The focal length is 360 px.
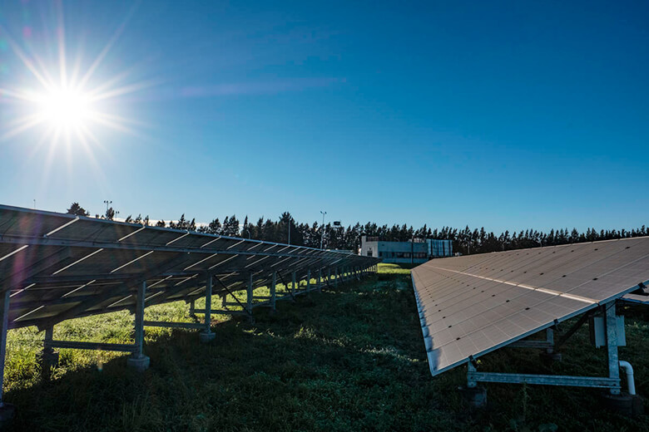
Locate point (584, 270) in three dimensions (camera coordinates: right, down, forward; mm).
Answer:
(5777, 1211, 8023)

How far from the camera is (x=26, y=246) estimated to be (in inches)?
214

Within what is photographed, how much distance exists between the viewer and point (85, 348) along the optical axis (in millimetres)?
9344

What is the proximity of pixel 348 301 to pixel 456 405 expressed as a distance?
17.9 m

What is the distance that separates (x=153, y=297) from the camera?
519 inches

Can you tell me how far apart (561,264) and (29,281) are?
12164mm

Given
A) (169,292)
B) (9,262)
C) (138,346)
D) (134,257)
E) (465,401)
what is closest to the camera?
(9,262)

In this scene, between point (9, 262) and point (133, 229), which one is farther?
point (133, 229)

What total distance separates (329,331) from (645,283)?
1073 centimetres

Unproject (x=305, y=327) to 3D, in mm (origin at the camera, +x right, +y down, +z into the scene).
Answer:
(-792, 4735, 15281)

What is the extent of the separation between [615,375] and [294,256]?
14.1 meters

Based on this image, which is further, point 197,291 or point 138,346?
point 197,291

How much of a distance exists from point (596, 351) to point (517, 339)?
746cm

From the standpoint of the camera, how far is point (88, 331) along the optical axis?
545 inches

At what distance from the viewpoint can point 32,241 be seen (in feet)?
17.3

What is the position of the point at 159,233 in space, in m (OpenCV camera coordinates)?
(-3.49, 0.36, 7.63)

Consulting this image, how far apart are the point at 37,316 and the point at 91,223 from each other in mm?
5496

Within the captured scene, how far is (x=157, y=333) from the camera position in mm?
13578

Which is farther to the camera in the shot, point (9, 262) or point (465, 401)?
point (465, 401)

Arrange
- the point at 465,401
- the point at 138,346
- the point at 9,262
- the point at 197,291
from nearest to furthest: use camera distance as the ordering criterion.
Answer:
the point at 9,262, the point at 465,401, the point at 138,346, the point at 197,291

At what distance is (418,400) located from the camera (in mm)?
7344

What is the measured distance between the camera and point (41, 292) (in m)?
8.00

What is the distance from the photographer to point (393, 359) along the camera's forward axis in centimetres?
1055
